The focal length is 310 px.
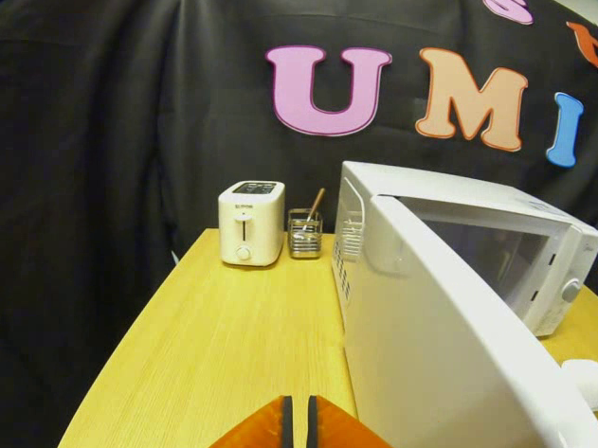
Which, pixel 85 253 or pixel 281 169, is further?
pixel 281 169

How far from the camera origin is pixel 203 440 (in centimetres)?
22.0

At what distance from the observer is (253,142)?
2.639ft

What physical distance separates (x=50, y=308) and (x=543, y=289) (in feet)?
2.89

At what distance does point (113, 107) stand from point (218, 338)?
66.2 centimetres

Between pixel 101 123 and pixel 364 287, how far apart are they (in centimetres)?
70.0

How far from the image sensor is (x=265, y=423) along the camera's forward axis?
0.305ft

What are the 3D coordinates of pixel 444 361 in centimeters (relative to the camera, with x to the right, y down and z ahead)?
(7.9, 8.0, 13.2)

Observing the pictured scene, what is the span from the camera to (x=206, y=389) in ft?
0.97

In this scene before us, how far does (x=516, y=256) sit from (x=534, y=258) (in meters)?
0.05

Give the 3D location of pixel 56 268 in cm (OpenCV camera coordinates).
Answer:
(-46.2, 7.2, 43.2)

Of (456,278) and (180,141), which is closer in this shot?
(456,278)

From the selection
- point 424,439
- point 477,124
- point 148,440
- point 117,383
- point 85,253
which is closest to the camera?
point 424,439

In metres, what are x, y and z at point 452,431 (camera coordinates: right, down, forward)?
(0.078, 0.113, 0.101)

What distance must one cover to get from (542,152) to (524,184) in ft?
0.46

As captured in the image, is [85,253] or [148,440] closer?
[148,440]

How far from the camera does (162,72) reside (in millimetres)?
708

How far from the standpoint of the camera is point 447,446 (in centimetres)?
9.8

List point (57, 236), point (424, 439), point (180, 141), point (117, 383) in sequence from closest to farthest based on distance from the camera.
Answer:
1. point (424, 439)
2. point (117, 383)
3. point (57, 236)
4. point (180, 141)

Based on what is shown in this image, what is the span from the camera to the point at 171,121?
76.1 cm

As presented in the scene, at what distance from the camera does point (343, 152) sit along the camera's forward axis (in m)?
0.78

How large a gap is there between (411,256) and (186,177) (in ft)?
2.48

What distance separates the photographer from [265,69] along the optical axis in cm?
73.2
